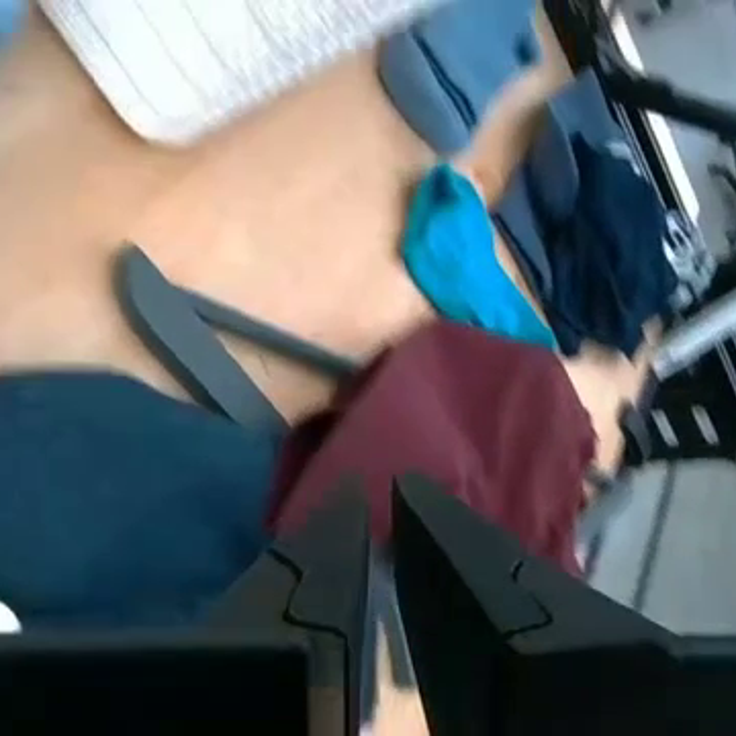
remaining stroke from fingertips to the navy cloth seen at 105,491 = 9.9 centimeters.
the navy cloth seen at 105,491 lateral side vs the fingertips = Left.
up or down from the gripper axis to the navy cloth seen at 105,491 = Down.
